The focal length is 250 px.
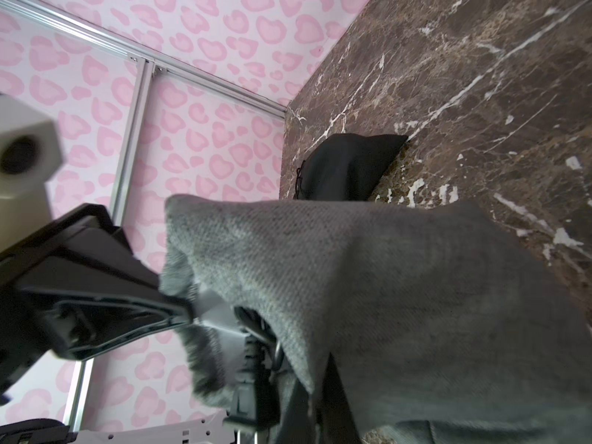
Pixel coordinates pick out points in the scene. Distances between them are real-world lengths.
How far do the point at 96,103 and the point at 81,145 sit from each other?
0.347 feet

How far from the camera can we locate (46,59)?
0.63m

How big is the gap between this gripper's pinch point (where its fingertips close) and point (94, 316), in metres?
0.14

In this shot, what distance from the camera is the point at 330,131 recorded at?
1.749 ft

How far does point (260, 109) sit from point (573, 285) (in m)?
0.85

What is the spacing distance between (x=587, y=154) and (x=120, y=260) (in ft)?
1.11

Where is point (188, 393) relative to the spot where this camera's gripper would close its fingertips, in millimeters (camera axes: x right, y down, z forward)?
(-282, 361, 570)

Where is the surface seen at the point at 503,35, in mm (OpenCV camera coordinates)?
(215, -181, 241)

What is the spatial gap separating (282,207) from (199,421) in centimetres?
44.6

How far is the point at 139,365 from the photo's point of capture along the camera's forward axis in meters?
0.63

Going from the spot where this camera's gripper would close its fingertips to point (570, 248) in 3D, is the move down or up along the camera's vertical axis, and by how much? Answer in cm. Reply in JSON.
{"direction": "up", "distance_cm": 3.2}

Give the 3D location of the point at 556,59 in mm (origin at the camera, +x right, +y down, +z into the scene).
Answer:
(228, -133, 200)

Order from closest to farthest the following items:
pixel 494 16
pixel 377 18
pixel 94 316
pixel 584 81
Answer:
pixel 94 316, pixel 584 81, pixel 494 16, pixel 377 18

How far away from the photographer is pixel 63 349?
157 millimetres

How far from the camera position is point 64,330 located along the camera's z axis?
5.93 inches

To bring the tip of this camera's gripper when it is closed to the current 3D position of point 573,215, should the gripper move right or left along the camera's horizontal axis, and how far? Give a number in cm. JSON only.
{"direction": "right", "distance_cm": 21.0}

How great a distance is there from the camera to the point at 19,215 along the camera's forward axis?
0.488ft

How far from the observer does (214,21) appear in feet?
1.99

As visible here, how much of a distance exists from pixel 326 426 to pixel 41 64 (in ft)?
2.96

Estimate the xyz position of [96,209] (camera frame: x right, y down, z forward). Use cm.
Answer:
(-14.3, -0.9, 19.2)

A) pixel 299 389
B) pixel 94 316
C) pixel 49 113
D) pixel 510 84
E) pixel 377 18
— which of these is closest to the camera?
pixel 299 389

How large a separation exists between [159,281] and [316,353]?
116 mm

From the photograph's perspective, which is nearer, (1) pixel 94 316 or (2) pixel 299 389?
(2) pixel 299 389

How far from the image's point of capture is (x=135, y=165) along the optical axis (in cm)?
68.2

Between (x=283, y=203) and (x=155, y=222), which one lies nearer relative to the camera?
(x=283, y=203)

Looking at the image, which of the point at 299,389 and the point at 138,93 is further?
the point at 138,93

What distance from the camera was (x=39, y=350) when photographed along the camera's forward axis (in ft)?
0.51
